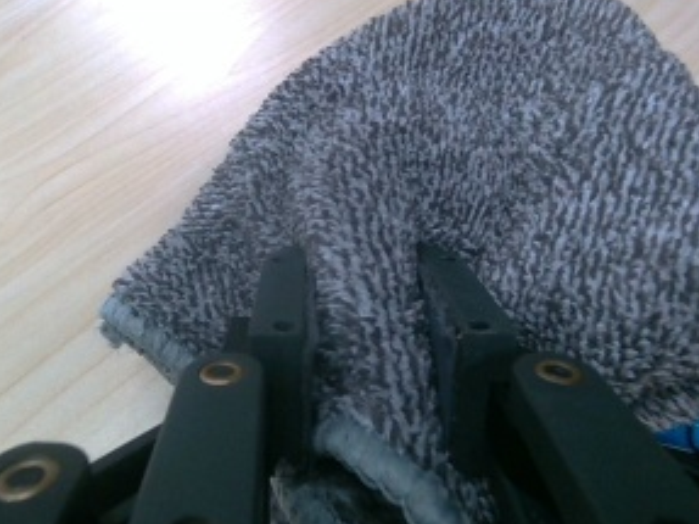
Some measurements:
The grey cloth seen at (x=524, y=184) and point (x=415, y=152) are 2 cm apart.
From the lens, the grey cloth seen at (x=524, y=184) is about 9 cm away.
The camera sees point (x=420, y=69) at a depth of 11 cm.
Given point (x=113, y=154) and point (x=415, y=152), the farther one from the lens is point (x=113, y=154).
